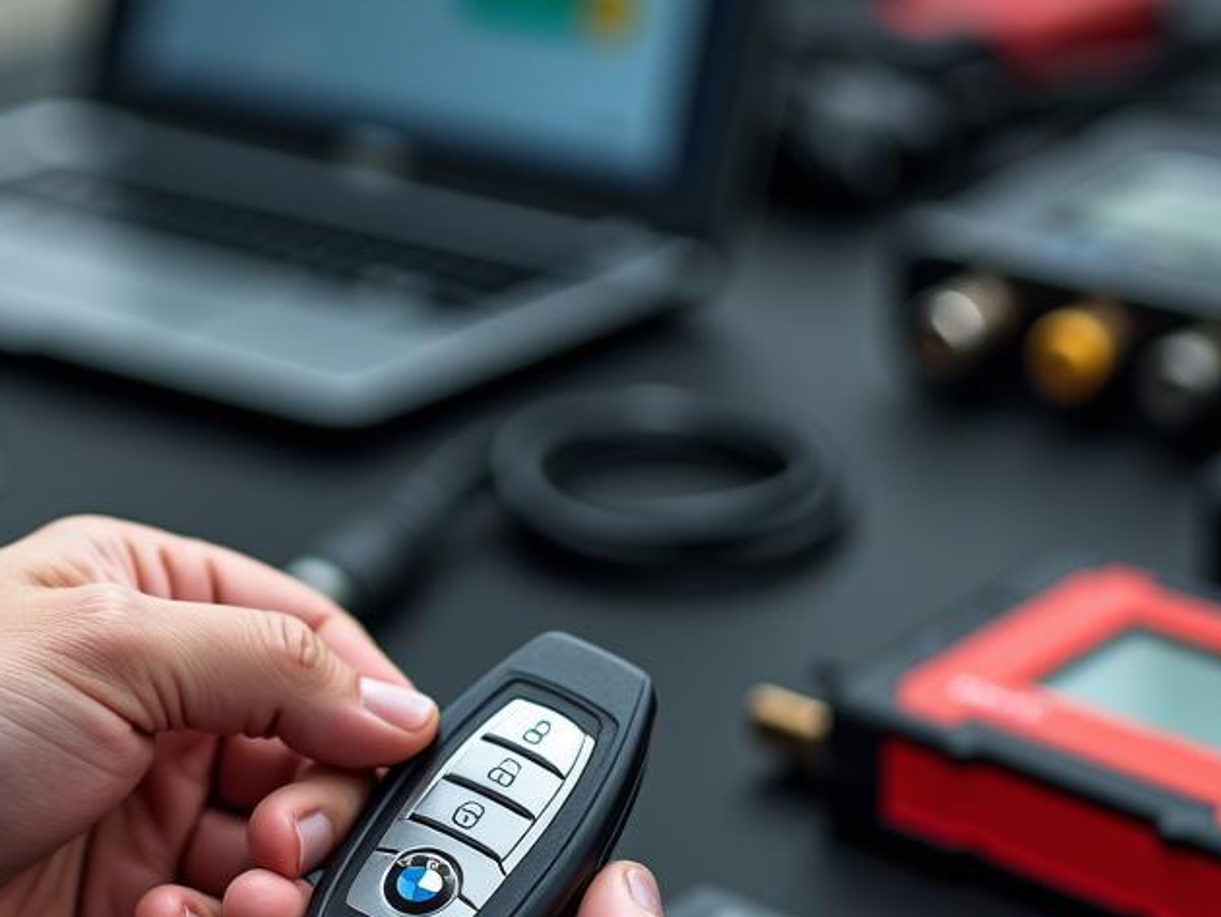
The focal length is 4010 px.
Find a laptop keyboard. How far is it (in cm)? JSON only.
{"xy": [280, 237], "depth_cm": 131.5}
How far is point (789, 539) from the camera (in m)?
1.118
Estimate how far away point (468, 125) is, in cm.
130.5
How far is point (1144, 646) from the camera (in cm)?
97.8
